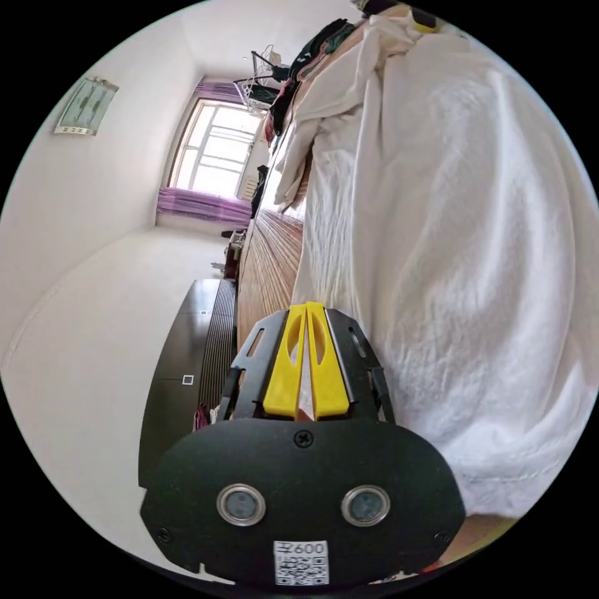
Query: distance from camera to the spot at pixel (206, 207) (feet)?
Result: 11.7
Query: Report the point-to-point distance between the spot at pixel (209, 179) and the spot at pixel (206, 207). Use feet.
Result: 2.5
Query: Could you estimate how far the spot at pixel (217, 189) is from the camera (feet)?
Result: 11.7
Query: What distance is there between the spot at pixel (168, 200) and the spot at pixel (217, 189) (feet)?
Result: 4.4
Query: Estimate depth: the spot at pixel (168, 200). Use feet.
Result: 10.6
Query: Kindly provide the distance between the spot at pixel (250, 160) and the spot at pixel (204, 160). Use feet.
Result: 4.0
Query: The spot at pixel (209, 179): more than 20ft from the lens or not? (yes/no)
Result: no
